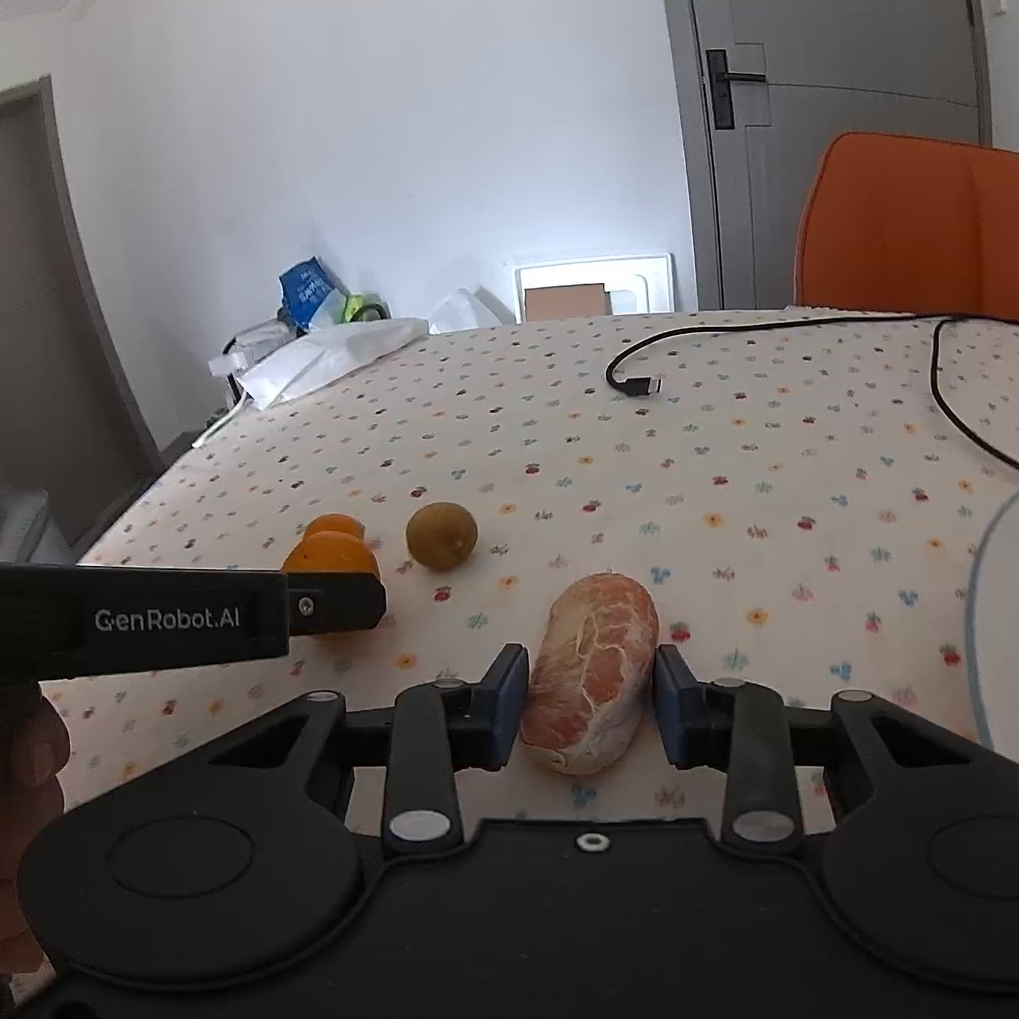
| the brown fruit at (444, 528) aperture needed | 2.8cm. |
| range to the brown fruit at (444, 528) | 22.0cm. |
